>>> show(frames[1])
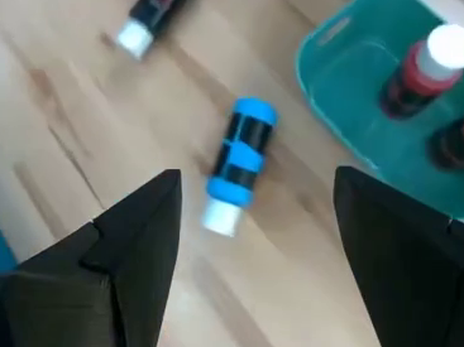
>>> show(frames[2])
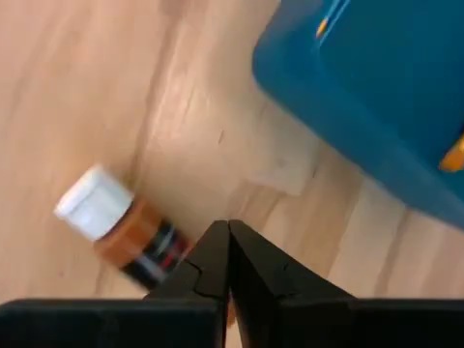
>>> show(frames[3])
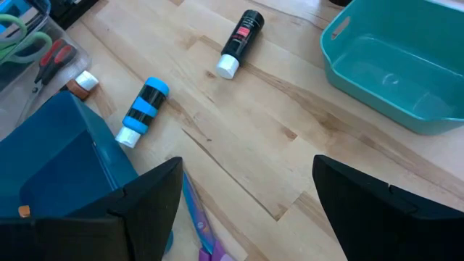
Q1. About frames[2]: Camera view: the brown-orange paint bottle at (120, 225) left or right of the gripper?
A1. left

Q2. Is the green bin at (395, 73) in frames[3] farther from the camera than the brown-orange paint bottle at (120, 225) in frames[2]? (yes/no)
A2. yes

